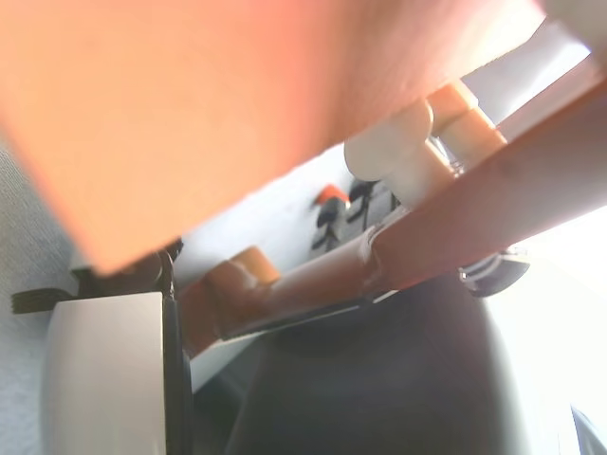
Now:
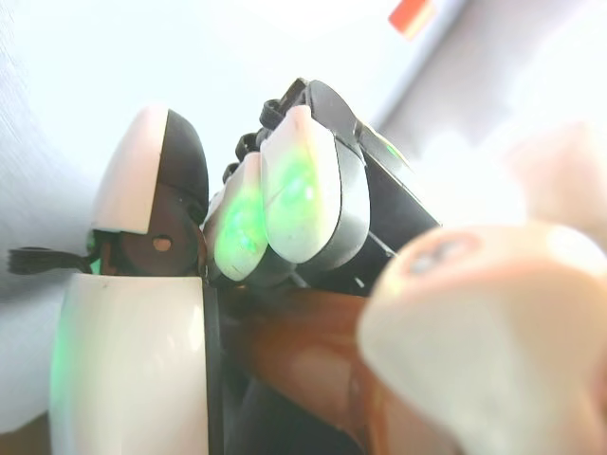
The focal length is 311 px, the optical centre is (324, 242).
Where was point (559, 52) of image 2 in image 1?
[522, 101]
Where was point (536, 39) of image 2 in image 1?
[498, 91]
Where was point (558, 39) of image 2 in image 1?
[519, 90]
